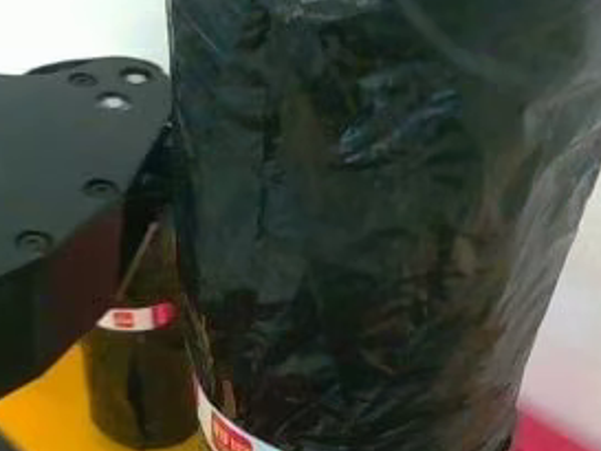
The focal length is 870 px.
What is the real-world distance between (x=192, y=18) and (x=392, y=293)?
0.114 feet

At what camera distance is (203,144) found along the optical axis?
0.305ft

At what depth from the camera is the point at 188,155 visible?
0.319 feet

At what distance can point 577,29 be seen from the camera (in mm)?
78

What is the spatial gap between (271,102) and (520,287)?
36 mm

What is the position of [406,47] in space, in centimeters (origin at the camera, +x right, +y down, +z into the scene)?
(0.9, -1.5, 7.6)

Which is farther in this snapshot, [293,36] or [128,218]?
[128,218]

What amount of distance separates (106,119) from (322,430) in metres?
0.070

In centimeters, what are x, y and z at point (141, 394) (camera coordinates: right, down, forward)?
(-6.4, 6.8, 34.4)

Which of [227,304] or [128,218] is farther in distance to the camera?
[128,218]

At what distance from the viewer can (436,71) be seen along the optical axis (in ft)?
0.253

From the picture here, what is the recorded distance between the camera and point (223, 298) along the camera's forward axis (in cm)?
10.2

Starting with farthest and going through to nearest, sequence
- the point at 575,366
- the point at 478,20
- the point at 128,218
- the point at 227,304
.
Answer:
the point at 575,366
the point at 128,218
the point at 227,304
the point at 478,20

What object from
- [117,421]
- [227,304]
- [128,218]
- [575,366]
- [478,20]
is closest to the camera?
[478,20]

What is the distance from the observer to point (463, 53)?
7.6cm

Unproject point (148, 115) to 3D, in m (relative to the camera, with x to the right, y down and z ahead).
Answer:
(-0.026, -0.019, 0.150)

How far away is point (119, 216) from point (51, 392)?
0.277 m

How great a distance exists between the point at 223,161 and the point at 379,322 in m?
0.024

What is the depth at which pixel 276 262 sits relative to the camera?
0.094 m

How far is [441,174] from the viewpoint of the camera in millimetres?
84

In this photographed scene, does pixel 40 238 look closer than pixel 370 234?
No

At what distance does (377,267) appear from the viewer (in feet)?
0.295
